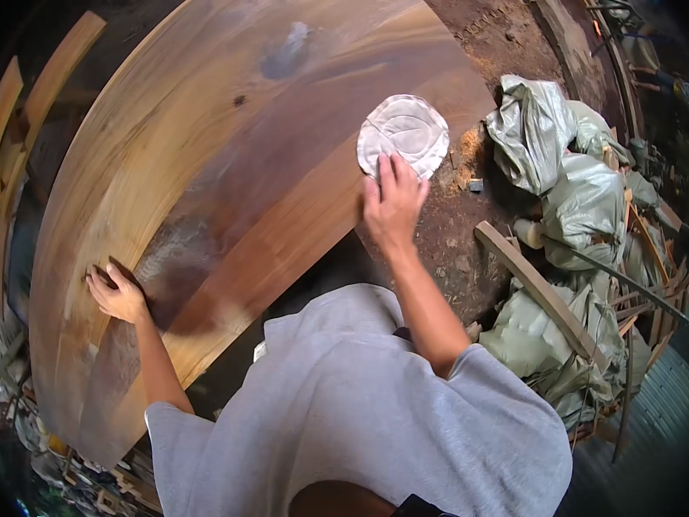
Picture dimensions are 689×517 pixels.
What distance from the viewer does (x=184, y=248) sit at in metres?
0.41

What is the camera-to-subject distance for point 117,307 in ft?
1.21

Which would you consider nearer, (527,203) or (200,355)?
(200,355)

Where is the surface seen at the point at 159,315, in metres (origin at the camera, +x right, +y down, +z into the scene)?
(-0.387, 0.113, 0.444)

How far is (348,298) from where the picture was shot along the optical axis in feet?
1.82

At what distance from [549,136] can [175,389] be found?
6.093 feet

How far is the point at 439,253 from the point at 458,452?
146.4 cm

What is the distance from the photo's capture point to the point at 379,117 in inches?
15.41

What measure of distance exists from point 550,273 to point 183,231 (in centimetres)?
212.8

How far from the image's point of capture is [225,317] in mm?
479

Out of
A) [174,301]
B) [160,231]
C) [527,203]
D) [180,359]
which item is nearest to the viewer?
[160,231]

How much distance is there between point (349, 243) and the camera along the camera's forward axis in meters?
0.65

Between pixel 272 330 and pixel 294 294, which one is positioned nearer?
pixel 272 330

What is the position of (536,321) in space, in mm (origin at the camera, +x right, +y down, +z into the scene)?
(1026, 323, 1113)

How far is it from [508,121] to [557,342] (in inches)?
48.56

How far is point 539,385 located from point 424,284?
1.62m

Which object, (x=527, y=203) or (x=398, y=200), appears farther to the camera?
(x=527, y=203)

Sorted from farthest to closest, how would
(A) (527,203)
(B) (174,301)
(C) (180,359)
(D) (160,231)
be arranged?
(A) (527,203), (C) (180,359), (B) (174,301), (D) (160,231)

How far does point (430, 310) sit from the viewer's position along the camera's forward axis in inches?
15.23

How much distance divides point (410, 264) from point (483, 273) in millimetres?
1528

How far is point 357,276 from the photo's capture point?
61.9cm

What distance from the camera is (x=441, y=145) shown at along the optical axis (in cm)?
43.0

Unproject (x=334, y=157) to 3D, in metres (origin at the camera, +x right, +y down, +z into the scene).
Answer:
(-0.017, -0.164, 0.407)
